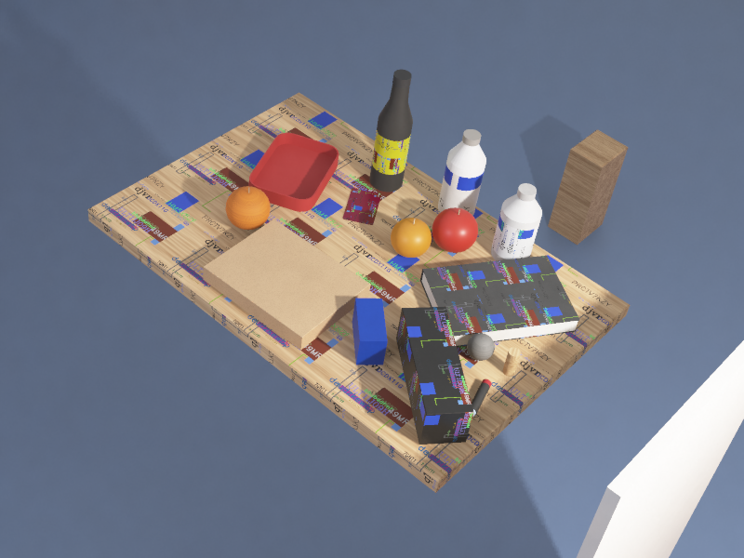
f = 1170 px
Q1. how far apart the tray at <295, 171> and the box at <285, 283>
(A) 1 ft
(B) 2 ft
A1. A

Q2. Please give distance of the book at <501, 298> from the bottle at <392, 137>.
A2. 1 ft

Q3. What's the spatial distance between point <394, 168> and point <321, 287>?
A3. 1 ft

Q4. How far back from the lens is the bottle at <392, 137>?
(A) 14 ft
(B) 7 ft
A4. B

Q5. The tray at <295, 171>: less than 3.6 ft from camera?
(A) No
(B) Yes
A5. A

